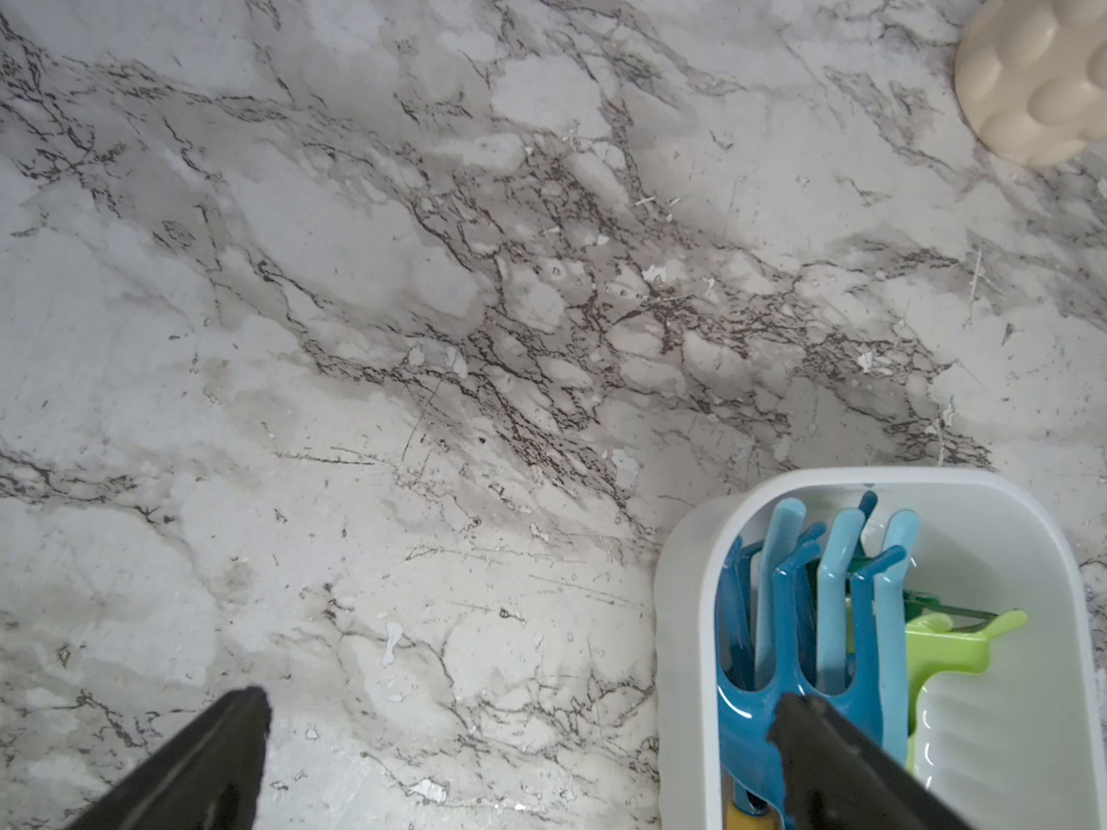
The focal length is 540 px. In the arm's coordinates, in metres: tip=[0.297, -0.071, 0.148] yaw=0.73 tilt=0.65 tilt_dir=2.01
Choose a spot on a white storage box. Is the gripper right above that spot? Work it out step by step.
White storage box: at (1007, 757)
Going straight down, the gripper lands at: (450, 591)
Error right in the image ≈ 0.235 m
Error up in the image ≈ -0.068 m
Image right, in the arm's axes = (cos(yaw), sin(yaw)) = (cos(0.73), sin(0.73)) = (0.745, 0.667)
Image up, in the arm's axes = (-sin(yaw), cos(yaw)) = (-0.667, 0.745)
Move = error right × image right + error up × image up = 0.235 × (0.745, 0.667) + (-0.068) × (-0.667, 0.745) = (0.220, 0.106) m
Target = tip + move = (0.297, -0.071) + (0.220, 0.106) = (0.517, 0.035) m
Distance to move = √(0.220² + 0.106²) = 0.244 m
Lined up (within 0.02 m)? 0.244 ≥ 0.02, so no
